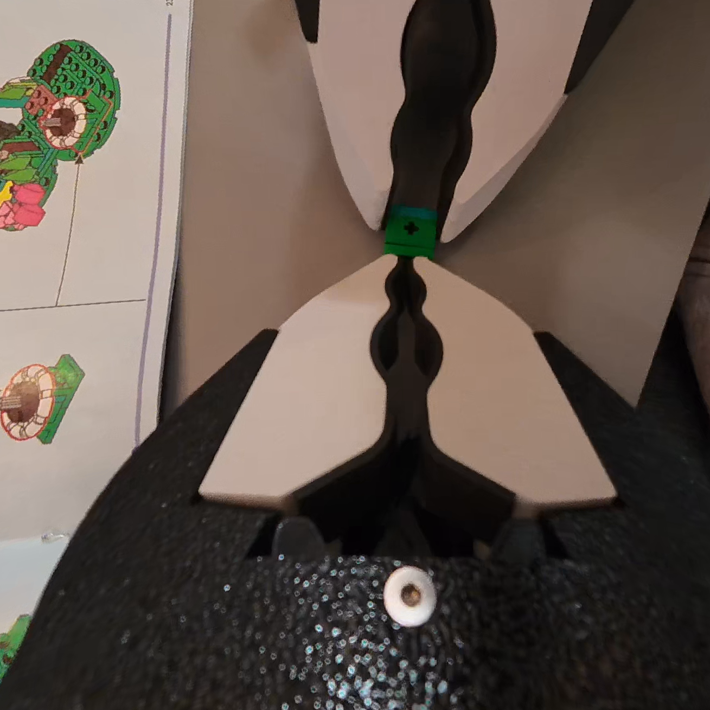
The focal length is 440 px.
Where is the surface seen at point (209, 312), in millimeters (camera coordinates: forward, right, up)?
(150, -46, 16)

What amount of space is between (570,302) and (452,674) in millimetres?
123

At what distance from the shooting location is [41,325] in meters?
0.15

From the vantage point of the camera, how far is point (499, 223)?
0.477ft

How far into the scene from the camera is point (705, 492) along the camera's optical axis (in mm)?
62

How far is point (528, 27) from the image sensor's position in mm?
93

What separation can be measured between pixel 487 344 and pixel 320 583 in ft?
0.18

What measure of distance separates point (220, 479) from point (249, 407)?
1.4cm

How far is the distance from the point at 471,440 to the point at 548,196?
0.11 meters

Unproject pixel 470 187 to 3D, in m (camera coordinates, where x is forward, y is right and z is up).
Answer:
(0.119, 0.034, 0.049)

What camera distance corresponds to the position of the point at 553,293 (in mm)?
141

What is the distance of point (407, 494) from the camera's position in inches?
5.47

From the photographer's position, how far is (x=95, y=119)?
0.16 m

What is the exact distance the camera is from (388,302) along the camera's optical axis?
0.337 ft

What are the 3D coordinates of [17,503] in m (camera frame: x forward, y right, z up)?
(0.144, -0.094, -0.040)

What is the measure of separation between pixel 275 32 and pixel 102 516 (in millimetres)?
175

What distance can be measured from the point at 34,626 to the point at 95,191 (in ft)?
0.46

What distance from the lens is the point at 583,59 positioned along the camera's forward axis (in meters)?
0.10
